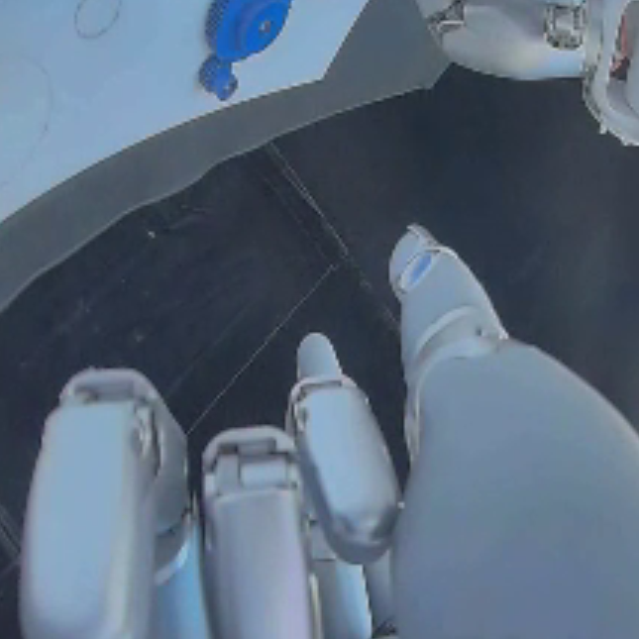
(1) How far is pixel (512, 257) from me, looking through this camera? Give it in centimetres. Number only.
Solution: 92.9
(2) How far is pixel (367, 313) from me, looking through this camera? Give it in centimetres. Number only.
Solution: 100.3
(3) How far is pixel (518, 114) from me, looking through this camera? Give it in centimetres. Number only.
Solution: 81.5
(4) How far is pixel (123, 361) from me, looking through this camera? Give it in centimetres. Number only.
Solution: 72.4
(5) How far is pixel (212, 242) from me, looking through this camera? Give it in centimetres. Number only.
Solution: 83.6
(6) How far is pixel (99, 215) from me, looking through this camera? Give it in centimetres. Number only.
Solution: 28.9
